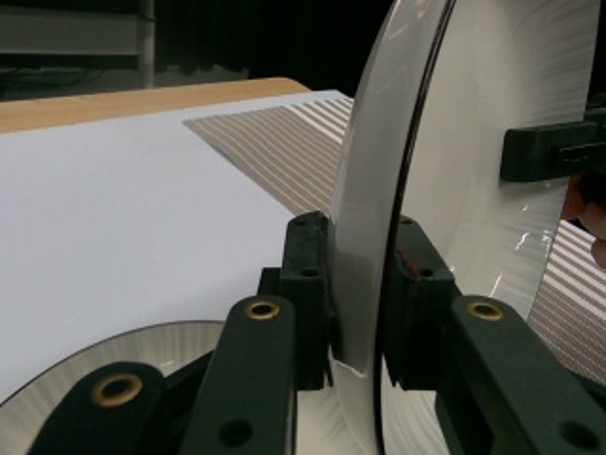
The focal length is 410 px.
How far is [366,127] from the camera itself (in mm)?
75

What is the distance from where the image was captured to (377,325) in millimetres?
72

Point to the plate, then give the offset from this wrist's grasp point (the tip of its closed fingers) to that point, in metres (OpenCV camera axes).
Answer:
[478,143], offset (0.064, -0.044, 0.061)

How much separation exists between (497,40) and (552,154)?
6.0 cm

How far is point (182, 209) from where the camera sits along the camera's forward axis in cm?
33.5

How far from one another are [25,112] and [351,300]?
45.9cm

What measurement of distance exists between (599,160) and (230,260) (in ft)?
0.754

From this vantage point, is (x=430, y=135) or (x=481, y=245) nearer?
(x=430, y=135)

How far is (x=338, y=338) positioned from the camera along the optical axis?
0.269 feet

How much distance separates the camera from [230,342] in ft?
0.209

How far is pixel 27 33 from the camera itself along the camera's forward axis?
4.576 ft

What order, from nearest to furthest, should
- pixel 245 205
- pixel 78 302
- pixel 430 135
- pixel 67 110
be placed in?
pixel 430 135, pixel 78 302, pixel 245 205, pixel 67 110

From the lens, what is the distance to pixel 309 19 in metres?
1.270

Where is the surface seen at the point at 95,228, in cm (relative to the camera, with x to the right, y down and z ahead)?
(-14.9, 0.1, 29.6)

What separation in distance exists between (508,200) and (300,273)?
15.3 cm

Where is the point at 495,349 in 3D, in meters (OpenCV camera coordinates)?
(0.029, 0.018, 0.061)

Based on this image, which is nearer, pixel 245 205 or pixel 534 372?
pixel 534 372

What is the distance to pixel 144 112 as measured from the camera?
0.458 m
